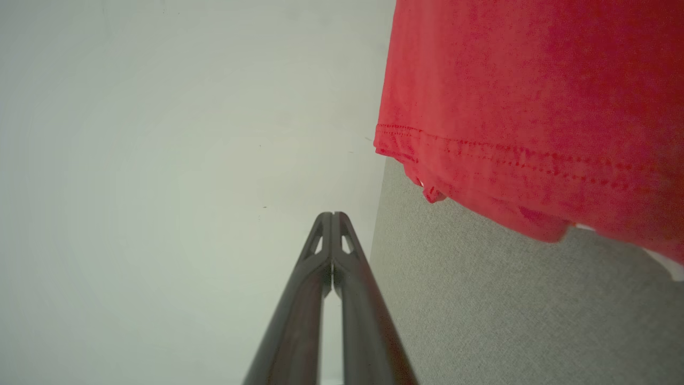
point <539, 354> distance to camera (cm): 10.8
depth of point <609, 298> (cm): 8.6
point <613, 320> camera distance (cm): 8.4
larger camera distance point <496, 273> or point <418, 232>: point <418, 232>
camera range to point <536, 277> (cm): 11.2
point <486, 260> camera distance (cm): 13.8
point <613, 320> ↔ point <536, 277> distance (cm): 3.0
3D distance between point <496, 273> and point <539, 354> (cm): 3.7
